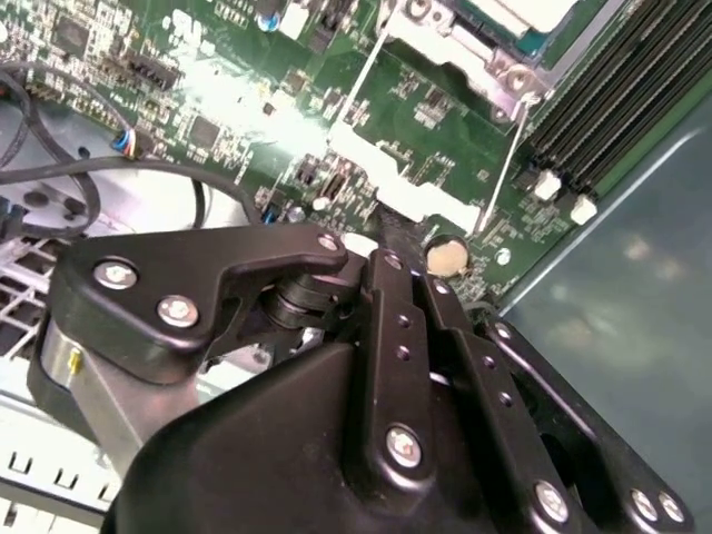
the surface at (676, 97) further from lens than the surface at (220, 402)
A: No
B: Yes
B
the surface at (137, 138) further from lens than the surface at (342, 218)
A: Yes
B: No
B
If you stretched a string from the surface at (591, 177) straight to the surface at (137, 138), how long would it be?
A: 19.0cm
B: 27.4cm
A
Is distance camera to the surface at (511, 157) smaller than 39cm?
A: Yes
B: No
A
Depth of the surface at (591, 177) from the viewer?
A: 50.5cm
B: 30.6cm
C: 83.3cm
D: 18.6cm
D
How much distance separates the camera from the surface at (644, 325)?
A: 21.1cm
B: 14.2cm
A
